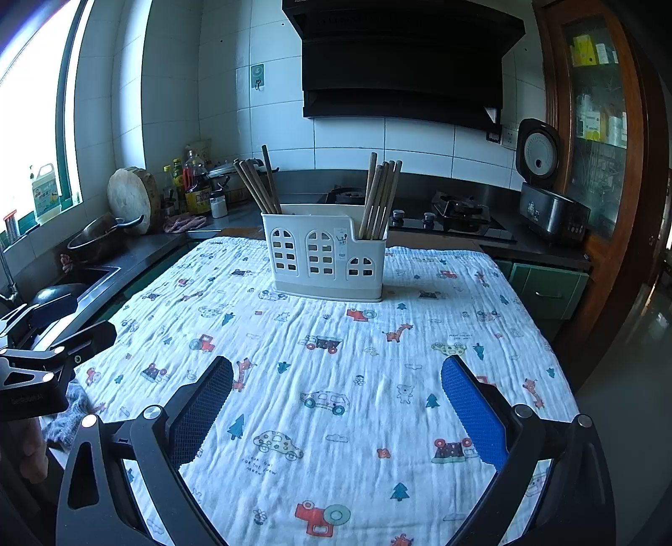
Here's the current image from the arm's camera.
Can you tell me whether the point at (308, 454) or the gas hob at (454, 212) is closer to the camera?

the point at (308, 454)

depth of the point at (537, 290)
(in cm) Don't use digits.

sixty-nine centimetres

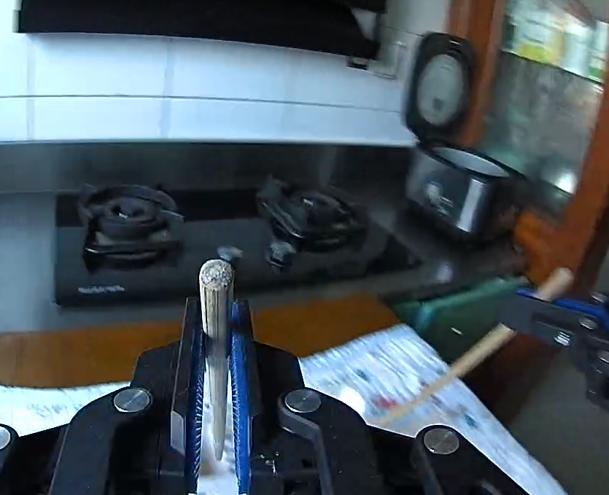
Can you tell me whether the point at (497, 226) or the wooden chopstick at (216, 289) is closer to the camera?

the wooden chopstick at (216, 289)

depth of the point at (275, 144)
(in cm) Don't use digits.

one hundred seventeen centimetres

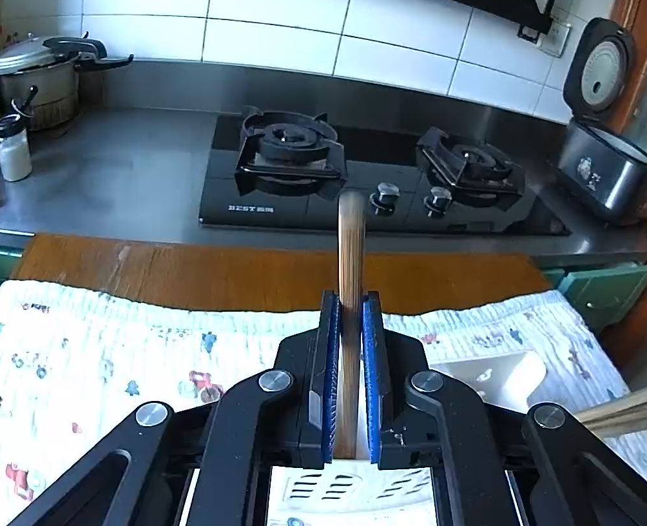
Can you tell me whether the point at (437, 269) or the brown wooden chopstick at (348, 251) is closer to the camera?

the brown wooden chopstick at (348, 251)

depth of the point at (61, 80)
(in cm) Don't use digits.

sixty-four centimetres

